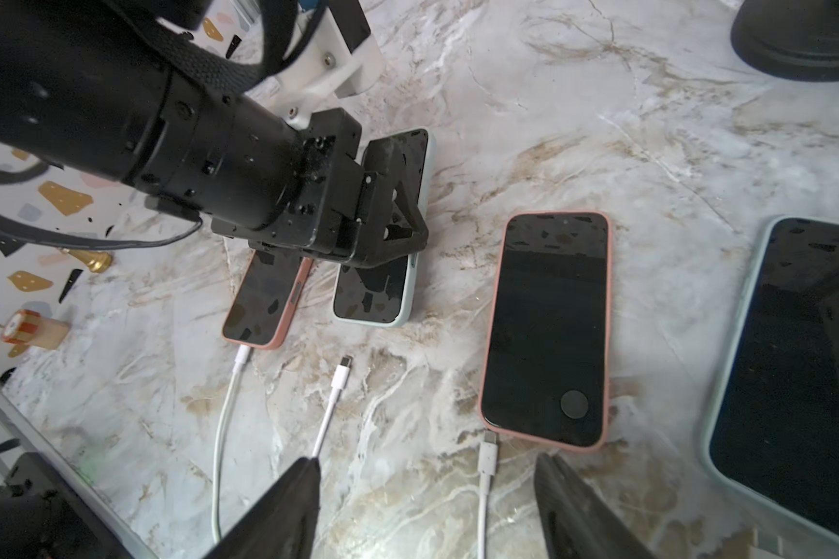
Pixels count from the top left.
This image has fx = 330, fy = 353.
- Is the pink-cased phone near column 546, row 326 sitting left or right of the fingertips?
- right
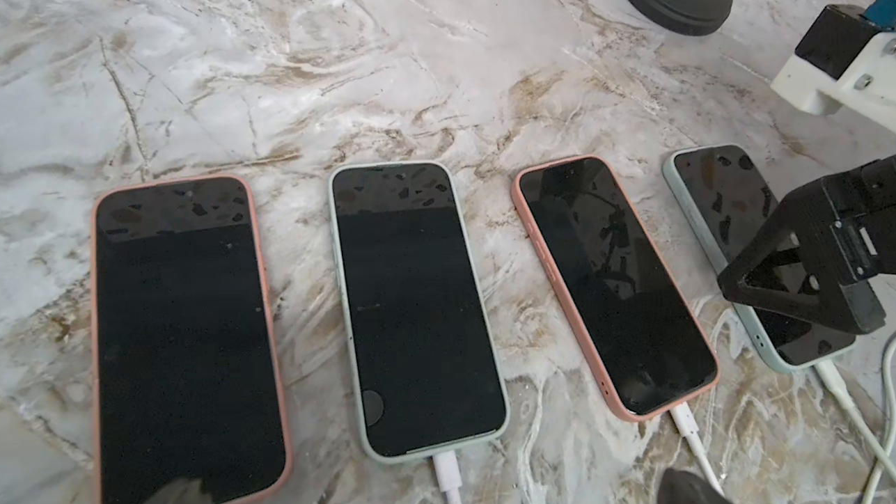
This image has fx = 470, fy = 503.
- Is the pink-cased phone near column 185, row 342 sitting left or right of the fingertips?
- left
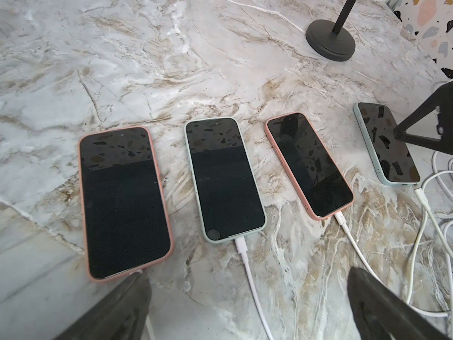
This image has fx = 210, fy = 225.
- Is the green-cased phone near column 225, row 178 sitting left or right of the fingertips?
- left
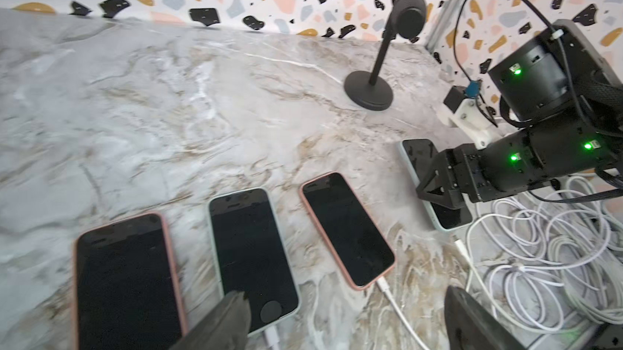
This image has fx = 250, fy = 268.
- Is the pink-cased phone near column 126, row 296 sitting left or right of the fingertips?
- left
